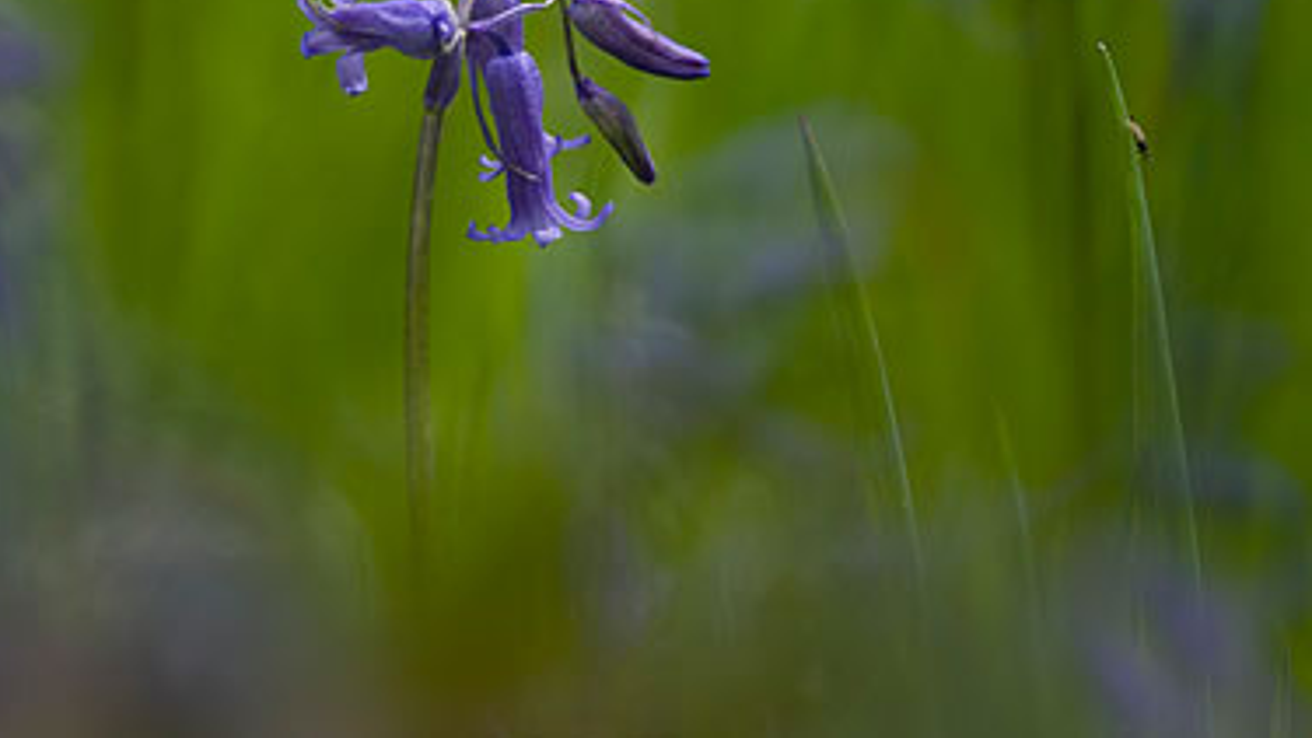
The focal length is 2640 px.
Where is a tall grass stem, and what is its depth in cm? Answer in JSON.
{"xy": [862, 327], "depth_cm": 24.1}
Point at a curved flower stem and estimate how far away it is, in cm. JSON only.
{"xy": [421, 344], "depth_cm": 25.4}
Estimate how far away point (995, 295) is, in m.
0.354
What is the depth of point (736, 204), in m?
0.352
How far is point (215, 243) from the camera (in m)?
0.352
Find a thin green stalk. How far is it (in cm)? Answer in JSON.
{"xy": [1156, 302], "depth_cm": 24.1}
